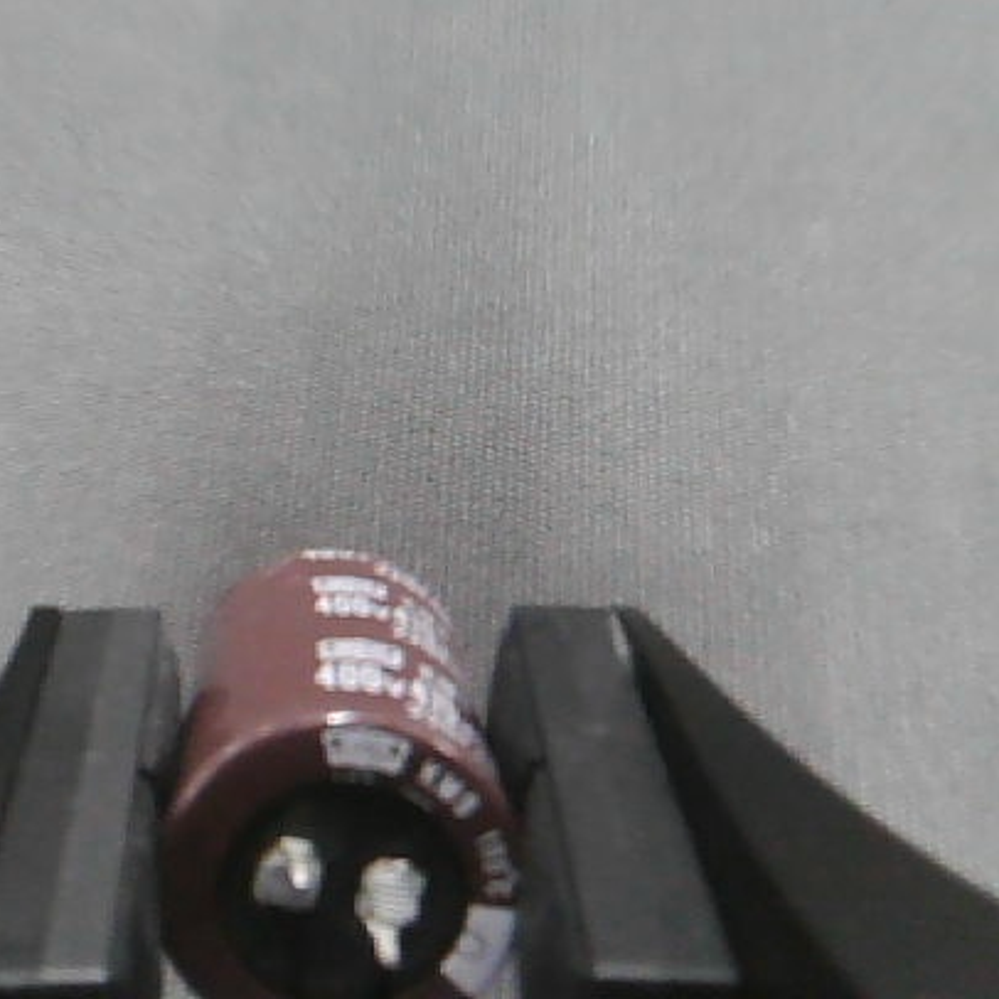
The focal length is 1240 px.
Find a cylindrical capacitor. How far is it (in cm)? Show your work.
Pixel: (338, 845)
Endpoints: (178, 775), (495, 775)
Apparent size = 495 - 178 = 317 px
Physical size ≈ 2.5 cm
Distance = focal length · physical size / apparent size = 1240 · 2.5 / 317 = 9.8 cm
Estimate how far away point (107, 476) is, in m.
0.27
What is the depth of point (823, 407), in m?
0.29
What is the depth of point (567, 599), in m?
0.26
